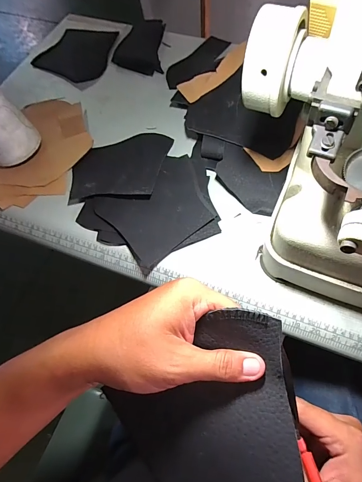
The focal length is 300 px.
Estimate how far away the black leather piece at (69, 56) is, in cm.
59.3
